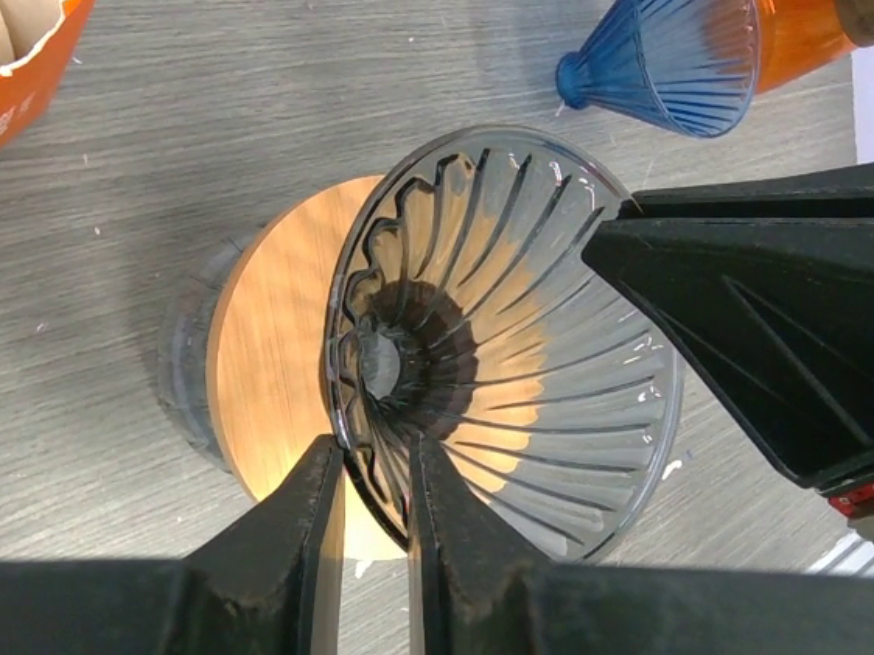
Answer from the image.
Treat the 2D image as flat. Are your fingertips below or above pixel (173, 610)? Above
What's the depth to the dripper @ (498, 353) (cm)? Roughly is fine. 21 cm
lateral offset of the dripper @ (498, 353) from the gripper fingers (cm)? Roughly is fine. Right: 4 cm
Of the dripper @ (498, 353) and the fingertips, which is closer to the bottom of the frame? The fingertips
